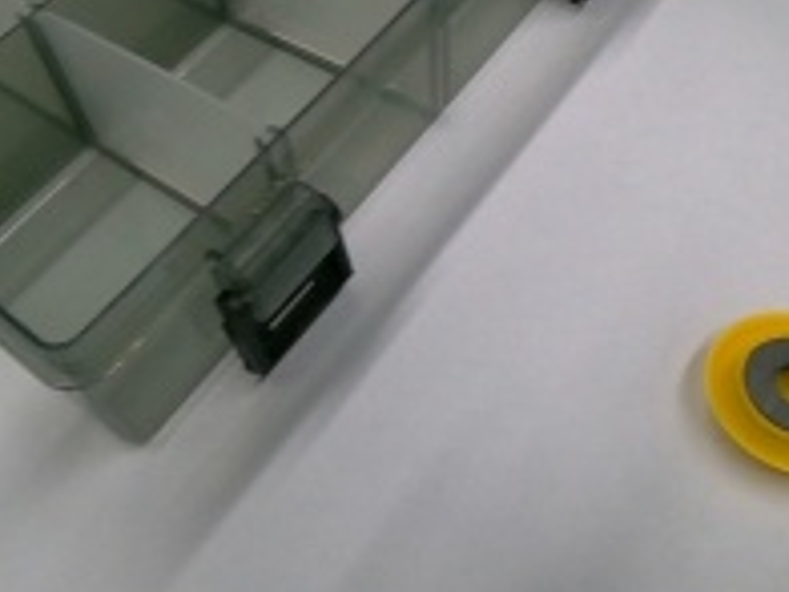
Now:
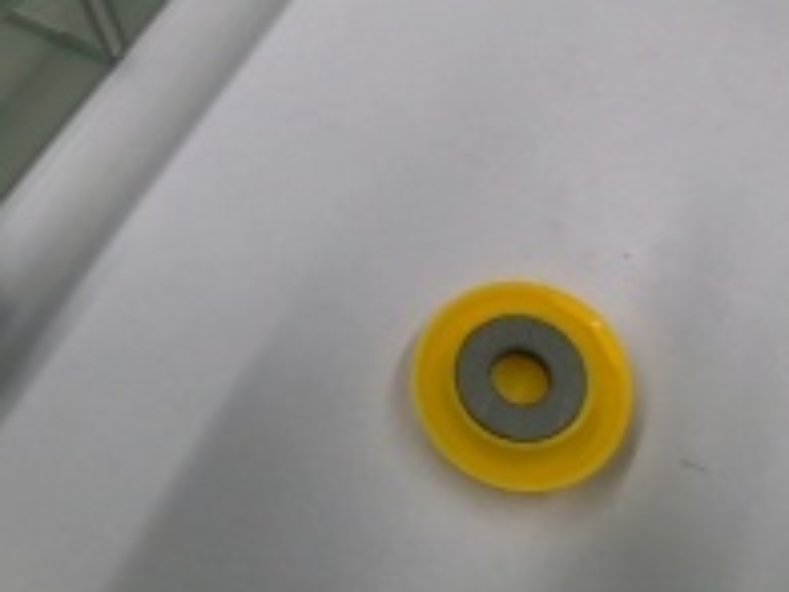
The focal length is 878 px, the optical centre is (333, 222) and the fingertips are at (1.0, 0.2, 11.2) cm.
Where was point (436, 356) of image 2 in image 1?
[726, 362]
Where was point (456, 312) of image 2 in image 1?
[743, 330]
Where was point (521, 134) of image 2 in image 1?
[785, 199]
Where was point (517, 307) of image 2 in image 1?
out of view
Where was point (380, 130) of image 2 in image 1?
[661, 186]
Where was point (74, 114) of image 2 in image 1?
[403, 155]
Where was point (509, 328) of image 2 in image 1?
out of view
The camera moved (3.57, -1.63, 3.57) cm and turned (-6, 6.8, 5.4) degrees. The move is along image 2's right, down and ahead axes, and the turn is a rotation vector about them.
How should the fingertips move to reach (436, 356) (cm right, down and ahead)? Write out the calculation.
Match in image 1: (726, 362)
Lens distortion: small
With the camera's turn undone = (726, 362) rotated by (6, -6.8, -5.4) degrees = (610, 234)
Parallax in x = 610 - 436 = 174 px
Pixels from centre = 610 - 333 = 277 px
Depth = (focal length * move right - pixels from centre * move ahead) / parallax = (878 * 3.57 - 277 * 3.57) / 174 = (3134.46 - 988.89) / 174 = 2145.57 / 174 = 12.3 cm
Right of the camera = (x - centre x) * depth / focal length = (436 - 333) * 12.3 / 878 = 1.4 cm
Down from the camera = (y - centre y) * depth / focal length = (356 - 222) * 12.3 / 878 = 1.9 cm
From the fingertips = (right, down, depth) - fingertips = (1.4, 1.9, 12.3) - (1.0, 0.2, 11.2) = (0.4, 1.7, 1.1) cm
Between the fingers? no
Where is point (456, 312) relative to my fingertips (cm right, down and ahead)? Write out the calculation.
Match in image 1: (743, 330)
Lens distortion: small
With the camera's turn undone = (743, 330) rotated by (6, -6.8, -5.4) degrees = (624, 202)
Parallax in x = 624 - 456 = 168 px
Pixels from centre = 624 - 333 = 291 px
Depth = (focal length * move right - pixels from centre * move ahead) / parallax = (878 * 3.57 - 291 * 3.57) / 168 = (3134.46 - 1038.87) / 168 = 2095.59 / 168 = 12.5 cm
Right of the camera = (x - centre x) * depth / focal length = (456 - 333) * 12.5 / 878 = 1.8 cm
Down from the camera = (y - centre y) * depth / focal length = (312 - 222) * 12.5 / 878 = 1.3 cm
From the fingertips = (right, down, depth) - fingertips = (1.8, 1.3, 12.5) - (1.0, 0.2, 11.2) = (0.8, 1.1, 1.3) cm
Between the fingers? maybe
